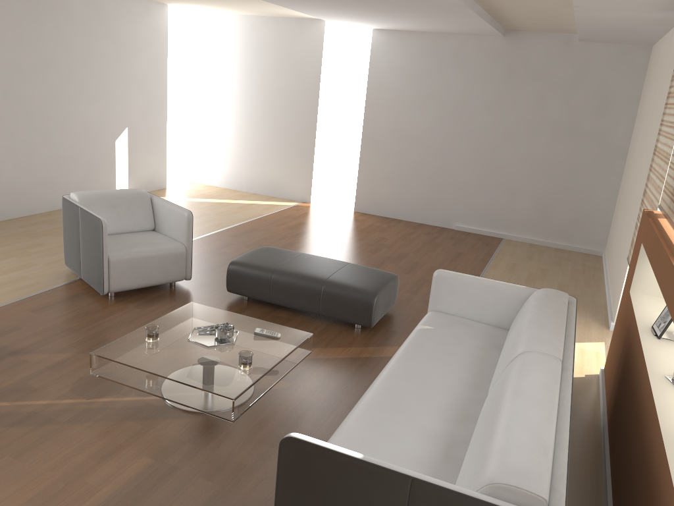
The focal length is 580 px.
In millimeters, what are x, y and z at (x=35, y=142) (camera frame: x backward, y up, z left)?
(-6584, 1244, 3404)

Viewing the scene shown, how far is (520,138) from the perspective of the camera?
7430mm

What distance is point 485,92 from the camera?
7467 mm

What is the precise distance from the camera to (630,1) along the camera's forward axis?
13.2 feet

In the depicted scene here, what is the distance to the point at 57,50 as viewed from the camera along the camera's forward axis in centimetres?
662

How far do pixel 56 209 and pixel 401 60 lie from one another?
4.77 metres

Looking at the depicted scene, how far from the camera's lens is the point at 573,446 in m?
3.22

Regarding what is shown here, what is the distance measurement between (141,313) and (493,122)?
5.14m

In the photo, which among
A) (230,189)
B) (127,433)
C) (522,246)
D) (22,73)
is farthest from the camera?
(230,189)

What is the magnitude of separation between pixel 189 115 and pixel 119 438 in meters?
7.16

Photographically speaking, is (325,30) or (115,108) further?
(325,30)

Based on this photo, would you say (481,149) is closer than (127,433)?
No

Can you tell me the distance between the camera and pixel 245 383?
2949mm

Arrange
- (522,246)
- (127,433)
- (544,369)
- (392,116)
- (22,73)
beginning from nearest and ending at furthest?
(544,369)
(127,433)
(22,73)
(522,246)
(392,116)

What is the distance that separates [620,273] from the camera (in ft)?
17.1

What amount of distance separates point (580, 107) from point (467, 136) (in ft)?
4.55

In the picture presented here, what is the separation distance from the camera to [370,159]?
27.1 ft

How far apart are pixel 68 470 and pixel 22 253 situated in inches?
133

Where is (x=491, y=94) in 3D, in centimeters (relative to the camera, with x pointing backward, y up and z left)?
(-744, 202, -197)

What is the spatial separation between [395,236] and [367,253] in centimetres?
94

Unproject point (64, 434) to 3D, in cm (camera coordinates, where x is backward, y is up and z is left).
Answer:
(-290, -90, 136)

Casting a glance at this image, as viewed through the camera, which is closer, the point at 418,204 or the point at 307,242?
the point at 307,242

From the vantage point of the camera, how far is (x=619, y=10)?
14.6 ft
